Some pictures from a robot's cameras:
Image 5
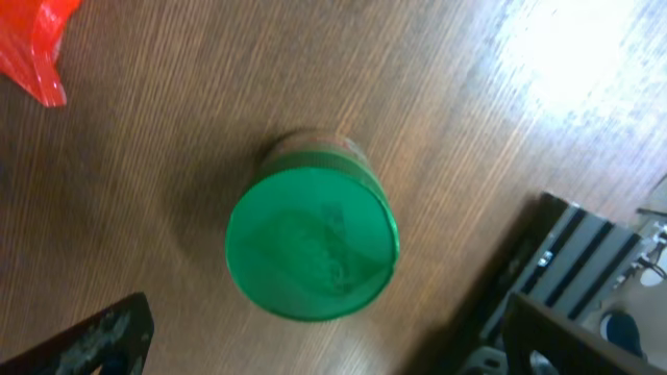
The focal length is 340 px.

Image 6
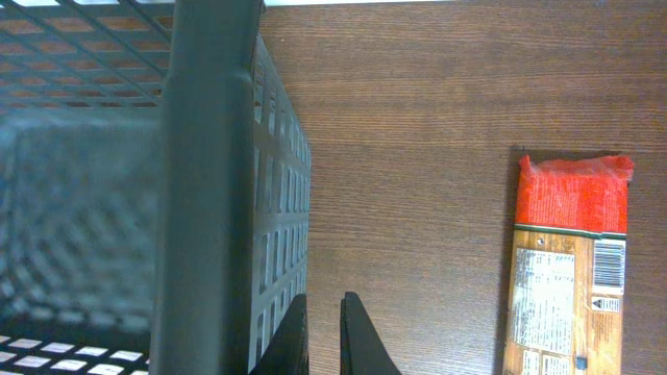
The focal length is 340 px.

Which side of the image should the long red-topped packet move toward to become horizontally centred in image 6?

left

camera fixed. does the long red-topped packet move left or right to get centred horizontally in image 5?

right

